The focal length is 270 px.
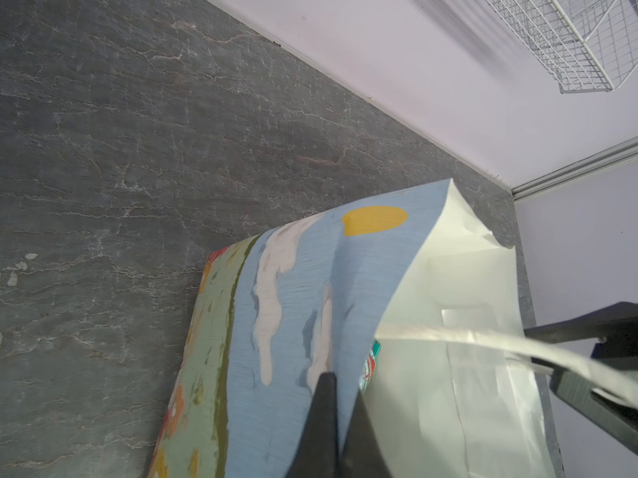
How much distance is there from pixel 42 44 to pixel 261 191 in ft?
0.879

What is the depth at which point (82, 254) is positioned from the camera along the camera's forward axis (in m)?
0.272

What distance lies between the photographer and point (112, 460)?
0.246m

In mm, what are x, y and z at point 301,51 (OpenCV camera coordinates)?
(-31, -332, 505)

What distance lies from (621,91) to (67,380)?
953mm

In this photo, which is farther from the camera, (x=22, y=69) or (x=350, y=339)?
(x=22, y=69)

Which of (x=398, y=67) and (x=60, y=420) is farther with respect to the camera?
(x=398, y=67)

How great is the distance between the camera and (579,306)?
0.638 m

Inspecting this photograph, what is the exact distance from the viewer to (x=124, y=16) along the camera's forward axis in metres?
0.352

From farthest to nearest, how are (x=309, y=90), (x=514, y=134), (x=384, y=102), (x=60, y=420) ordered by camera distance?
(x=514, y=134), (x=384, y=102), (x=309, y=90), (x=60, y=420)

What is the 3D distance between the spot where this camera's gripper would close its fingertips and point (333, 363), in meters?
0.013

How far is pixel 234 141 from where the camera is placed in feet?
1.253

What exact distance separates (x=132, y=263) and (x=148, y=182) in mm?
89

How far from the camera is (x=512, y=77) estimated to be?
509mm

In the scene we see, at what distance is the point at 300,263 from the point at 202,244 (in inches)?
9.38

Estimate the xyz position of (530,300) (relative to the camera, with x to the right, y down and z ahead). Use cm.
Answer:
(57.3, 15.4, 70.3)

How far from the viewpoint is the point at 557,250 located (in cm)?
69.6

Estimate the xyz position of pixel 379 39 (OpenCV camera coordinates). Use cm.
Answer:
(10.9, -33.7, 47.7)

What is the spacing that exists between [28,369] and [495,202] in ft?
2.929

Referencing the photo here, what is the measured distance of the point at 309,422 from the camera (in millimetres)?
71

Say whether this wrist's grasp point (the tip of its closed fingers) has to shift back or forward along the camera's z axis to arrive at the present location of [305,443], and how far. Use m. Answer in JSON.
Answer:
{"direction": "back", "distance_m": 0.030}

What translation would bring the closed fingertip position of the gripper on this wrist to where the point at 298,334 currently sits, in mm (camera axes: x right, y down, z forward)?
(-12, -13, 14)

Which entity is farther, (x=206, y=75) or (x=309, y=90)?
(x=309, y=90)

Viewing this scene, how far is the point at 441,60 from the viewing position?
1.632ft

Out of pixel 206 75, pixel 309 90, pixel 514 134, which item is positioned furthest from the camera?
pixel 514 134

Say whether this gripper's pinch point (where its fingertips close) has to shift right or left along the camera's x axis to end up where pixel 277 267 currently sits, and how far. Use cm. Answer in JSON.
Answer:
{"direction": "left", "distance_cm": 2.5}

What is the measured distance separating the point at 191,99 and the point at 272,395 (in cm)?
38.1
